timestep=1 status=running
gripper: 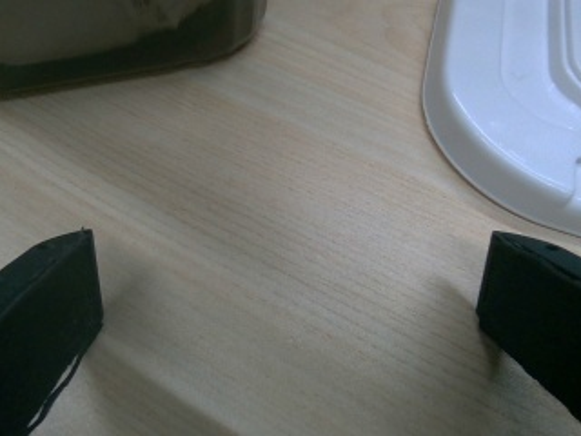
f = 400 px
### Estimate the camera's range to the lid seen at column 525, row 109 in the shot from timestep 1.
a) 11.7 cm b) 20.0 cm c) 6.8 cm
a

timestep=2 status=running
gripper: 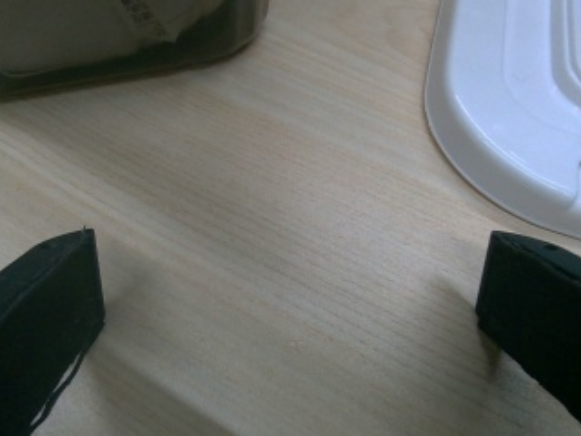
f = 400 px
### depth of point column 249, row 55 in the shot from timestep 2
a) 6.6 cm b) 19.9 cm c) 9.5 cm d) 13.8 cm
d

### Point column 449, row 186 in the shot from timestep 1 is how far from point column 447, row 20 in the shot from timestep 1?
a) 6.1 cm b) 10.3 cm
a

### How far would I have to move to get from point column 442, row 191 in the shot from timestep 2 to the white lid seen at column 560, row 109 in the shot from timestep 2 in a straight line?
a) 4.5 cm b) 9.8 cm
a

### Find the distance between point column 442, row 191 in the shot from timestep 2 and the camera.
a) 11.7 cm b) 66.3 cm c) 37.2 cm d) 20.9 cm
a

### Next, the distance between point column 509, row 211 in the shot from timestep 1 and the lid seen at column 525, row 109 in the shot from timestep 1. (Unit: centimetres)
2.9 cm

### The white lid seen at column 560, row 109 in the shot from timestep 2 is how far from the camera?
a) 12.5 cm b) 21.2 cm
a

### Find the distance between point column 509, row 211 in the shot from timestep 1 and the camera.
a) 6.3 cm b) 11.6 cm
b

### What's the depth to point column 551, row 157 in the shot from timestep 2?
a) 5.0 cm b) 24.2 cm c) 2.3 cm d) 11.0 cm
d

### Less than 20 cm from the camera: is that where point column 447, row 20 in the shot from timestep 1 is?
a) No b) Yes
b

